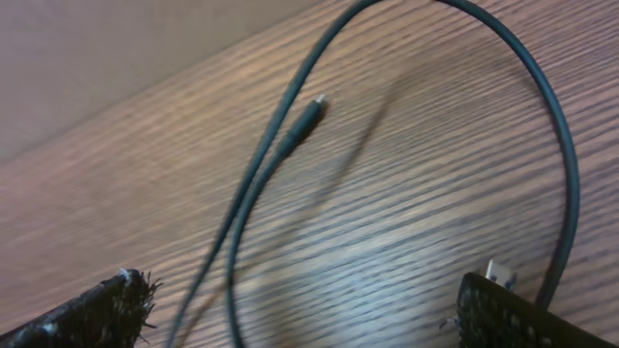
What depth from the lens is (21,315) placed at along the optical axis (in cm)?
19.2

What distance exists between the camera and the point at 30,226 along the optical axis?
0.221 metres

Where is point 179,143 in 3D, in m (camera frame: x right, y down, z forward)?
(-0.084, -0.019, 0.208)

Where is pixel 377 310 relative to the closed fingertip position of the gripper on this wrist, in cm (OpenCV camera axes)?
(3.1, 2.5, 4.0)

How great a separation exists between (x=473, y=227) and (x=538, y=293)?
32mm

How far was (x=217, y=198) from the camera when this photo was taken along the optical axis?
182 mm

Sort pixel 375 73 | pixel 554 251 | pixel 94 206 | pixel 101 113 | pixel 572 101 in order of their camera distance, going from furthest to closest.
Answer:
pixel 101 113 > pixel 94 206 > pixel 375 73 > pixel 572 101 > pixel 554 251

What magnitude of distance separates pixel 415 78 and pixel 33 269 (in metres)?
0.268

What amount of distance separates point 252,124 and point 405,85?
0.092m

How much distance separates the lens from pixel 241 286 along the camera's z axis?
0.515 feet

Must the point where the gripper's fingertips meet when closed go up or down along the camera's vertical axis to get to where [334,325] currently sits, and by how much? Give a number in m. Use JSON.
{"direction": "down", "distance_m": 0.033}

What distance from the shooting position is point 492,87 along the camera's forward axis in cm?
15.7

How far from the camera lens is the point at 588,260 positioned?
0.119 m

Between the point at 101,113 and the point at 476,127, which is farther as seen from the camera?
the point at 101,113

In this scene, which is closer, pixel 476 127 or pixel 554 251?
pixel 554 251

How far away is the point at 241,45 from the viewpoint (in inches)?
8.94

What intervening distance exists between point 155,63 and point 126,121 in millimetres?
48

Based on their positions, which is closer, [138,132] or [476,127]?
[476,127]

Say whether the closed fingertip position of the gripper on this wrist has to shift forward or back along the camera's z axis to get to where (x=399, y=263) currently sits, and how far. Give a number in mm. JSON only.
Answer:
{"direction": "forward", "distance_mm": 44}

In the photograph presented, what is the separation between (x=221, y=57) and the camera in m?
0.228

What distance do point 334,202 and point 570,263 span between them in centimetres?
9.9

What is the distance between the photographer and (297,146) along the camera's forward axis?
0.179 meters

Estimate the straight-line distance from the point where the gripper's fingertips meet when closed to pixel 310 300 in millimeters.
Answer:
55

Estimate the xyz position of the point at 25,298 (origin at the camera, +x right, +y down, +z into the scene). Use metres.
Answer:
(-0.178, 0.080, 0.197)

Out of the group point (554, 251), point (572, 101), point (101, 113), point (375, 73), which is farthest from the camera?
point (101, 113)

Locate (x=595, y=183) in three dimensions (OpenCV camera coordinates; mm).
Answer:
(119, 5, 128)

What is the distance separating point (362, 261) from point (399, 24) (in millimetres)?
143
